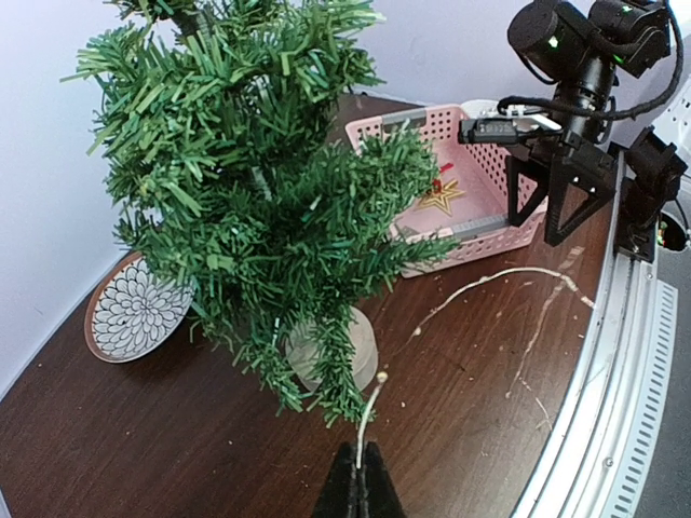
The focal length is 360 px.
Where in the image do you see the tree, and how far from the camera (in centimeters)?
[260, 183], 19.9 centimeters

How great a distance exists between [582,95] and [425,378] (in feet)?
1.09

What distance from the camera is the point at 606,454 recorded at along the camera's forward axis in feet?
0.93

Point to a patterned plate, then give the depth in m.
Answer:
(135,313), 0.478 m

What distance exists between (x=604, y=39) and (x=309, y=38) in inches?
11.36

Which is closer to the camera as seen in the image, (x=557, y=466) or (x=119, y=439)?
(x=557, y=466)

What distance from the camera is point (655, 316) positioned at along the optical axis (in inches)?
14.28

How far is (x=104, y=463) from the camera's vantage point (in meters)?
0.34

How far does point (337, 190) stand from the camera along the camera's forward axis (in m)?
0.14

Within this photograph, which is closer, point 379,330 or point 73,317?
point 379,330

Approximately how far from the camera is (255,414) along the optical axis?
37.5 centimetres

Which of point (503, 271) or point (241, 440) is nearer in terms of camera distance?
point (241, 440)

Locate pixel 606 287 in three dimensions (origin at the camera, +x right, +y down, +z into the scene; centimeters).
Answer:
(33.6, 2.3, 40.5)

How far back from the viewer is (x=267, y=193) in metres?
0.21

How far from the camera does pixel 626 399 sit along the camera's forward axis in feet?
1.02

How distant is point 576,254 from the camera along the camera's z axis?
44.7cm

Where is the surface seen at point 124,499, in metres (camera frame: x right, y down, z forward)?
(-0.275, 0.274, 0.315)

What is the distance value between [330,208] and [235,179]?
77mm

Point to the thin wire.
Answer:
(476, 282)

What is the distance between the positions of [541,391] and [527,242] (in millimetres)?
211
